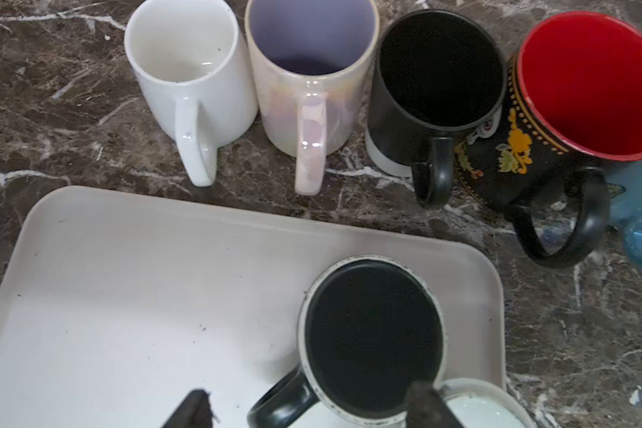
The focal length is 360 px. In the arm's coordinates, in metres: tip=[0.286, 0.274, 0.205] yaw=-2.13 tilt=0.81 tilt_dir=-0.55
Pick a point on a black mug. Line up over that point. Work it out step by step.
Black mug: pixel (439, 79)
Going straight down, the gripper lands at: (309, 371)
Gap right in the picture ~ 0.105 m
Gap up in the picture ~ 0.198 m
Picture right, in the arm's axes = (cos(yaw), sin(yaw)) = (cos(-2.13), sin(-2.13)) = (-0.531, -0.848)
Picture up, in the arm's axes = (-sin(yaw), cos(yaw)) = (0.848, -0.531)
Move = gap right * picture right + gap up * picture up = 0.105 * (-0.531, -0.848) + 0.198 * (0.848, -0.531) = (0.112, -0.194) m
Goal = tip + move = (0.286, 0.274) + (0.112, -0.194) = (0.398, 0.080) m
Distance to move = sqrt(0.112**2 + (-0.194)**2) = 0.224 m
Already lined up (within 0.02 m)? 0.224 >= 0.02, so no
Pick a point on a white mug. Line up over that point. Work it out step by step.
White mug: pixel (497, 422)
Going straight down, the gripper lands at: (309, 371)
Gap right in the picture ~ 0.099 m
Gap up in the picture ~ -0.025 m
Picture right, in the arm's axes = (cos(yaw), sin(yaw)) = (cos(-2.13), sin(-2.13)) = (-0.531, -0.848)
Picture up, in the arm's axes = (-sin(yaw), cos(yaw)) = (0.848, -0.531)
Move = gap right * picture right + gap up * picture up = 0.099 * (-0.531, -0.848) + (-0.025) * (0.848, -0.531) = (-0.074, -0.071) m
Goal = tip + move = (0.286, 0.274) + (-0.074, -0.071) = (0.212, 0.203) m
Distance to move = sqrt((-0.074)**2 + (-0.071)**2) = 0.103 m
Already lined up (within 0.02 m)? 0.103 >= 0.02, so no
